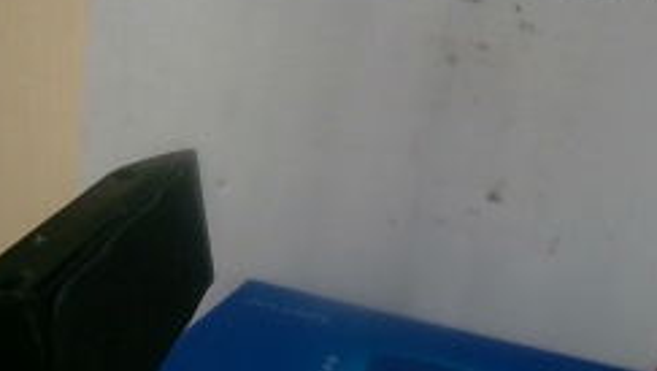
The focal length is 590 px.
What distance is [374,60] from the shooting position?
1.007ft

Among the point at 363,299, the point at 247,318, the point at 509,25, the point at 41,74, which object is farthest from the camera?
the point at 41,74

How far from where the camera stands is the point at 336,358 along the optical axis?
11.35 inches

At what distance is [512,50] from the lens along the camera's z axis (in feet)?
0.932

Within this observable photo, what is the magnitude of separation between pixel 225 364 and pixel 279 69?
15.2 centimetres

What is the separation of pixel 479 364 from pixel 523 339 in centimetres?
3.9

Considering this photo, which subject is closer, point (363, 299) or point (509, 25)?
point (509, 25)

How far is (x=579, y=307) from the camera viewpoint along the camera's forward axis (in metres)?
0.304

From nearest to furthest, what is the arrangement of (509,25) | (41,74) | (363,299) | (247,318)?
1. (509,25)
2. (247,318)
3. (363,299)
4. (41,74)

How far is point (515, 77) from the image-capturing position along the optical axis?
11.28 inches

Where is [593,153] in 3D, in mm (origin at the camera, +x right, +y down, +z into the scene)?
(135, -16, 283)

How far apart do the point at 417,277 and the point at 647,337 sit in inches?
5.03

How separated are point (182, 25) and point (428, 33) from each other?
137 millimetres

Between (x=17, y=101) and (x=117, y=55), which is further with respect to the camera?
(x=17, y=101)

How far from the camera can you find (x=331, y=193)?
33.2cm

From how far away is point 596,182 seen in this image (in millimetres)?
286

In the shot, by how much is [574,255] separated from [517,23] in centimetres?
12.6

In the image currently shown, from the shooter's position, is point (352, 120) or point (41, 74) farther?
point (41, 74)

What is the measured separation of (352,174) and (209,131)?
0.283 feet

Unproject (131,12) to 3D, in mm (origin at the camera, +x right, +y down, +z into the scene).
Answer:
(-108, -97, 343)

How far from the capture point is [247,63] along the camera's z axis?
1.079 ft

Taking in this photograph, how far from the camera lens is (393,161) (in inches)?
12.45

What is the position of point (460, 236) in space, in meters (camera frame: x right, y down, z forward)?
(0.073, 0.028, 0.315)
